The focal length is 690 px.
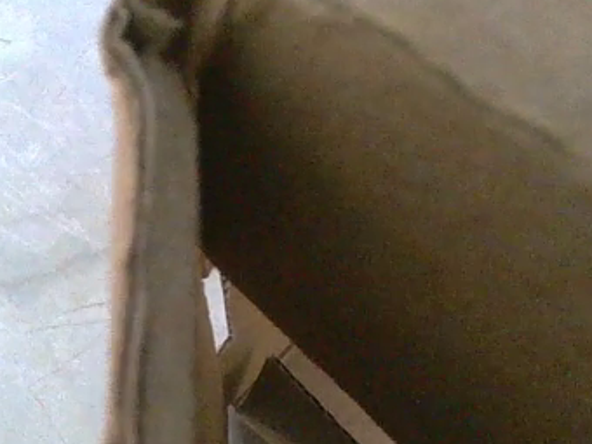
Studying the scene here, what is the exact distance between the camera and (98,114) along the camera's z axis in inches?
7.28

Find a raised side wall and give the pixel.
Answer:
(157,394)

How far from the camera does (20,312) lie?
163 millimetres

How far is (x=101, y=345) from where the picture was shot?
16.3cm

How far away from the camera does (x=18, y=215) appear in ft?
0.56

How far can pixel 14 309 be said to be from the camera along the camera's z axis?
0.536 feet

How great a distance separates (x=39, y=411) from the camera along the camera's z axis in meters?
0.15

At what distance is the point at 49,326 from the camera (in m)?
0.16
